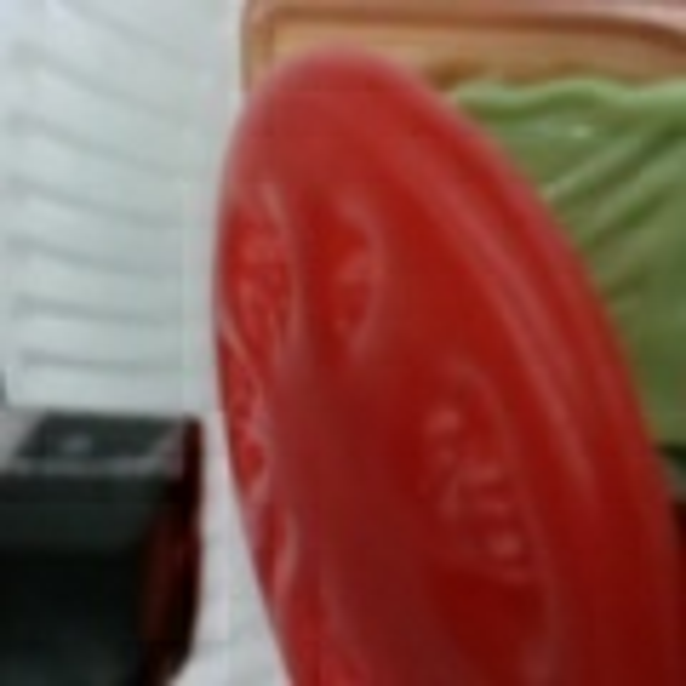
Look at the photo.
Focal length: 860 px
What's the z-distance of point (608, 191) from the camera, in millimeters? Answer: 74
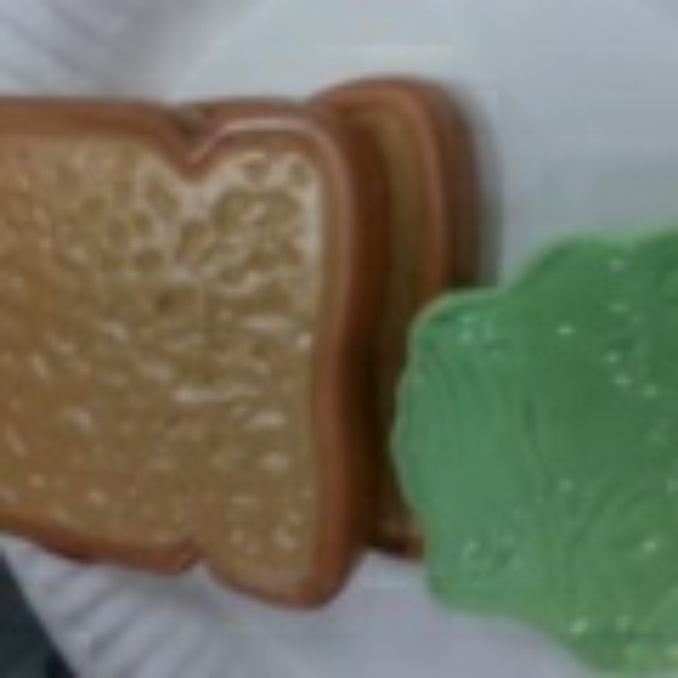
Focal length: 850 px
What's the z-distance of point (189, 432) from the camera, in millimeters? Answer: 144
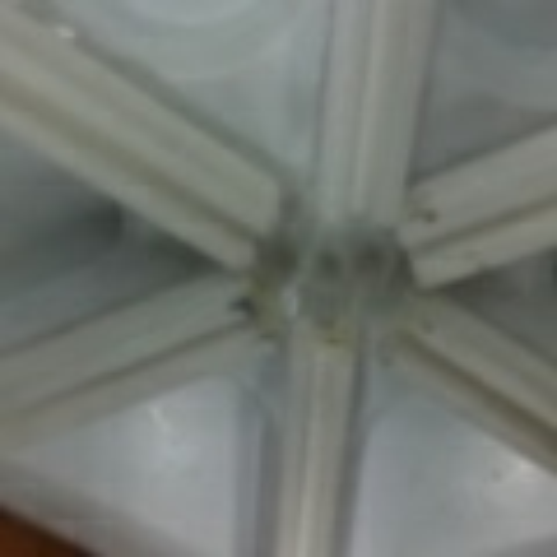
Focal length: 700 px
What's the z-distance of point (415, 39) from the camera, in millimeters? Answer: 68
